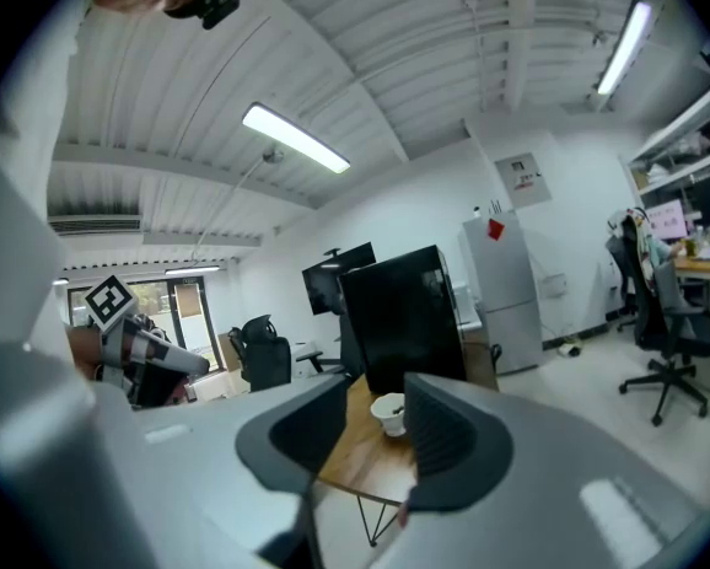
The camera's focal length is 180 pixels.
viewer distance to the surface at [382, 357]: 0.62 m.
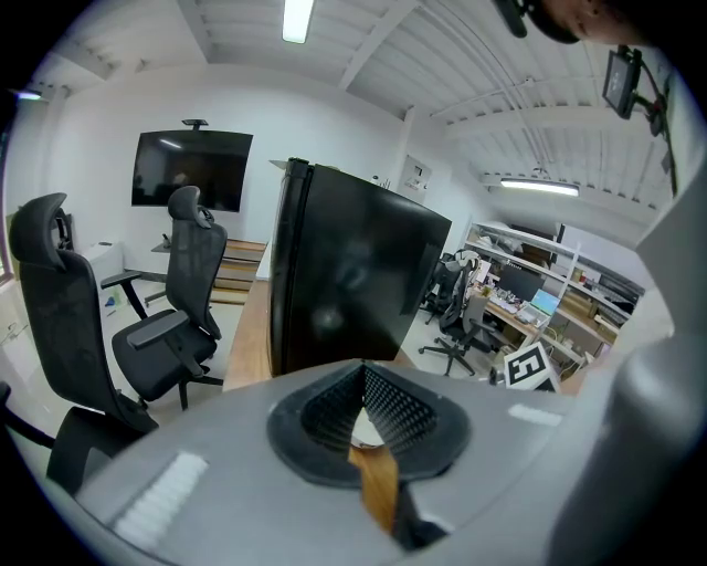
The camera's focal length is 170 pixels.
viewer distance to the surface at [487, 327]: 1.21 m.
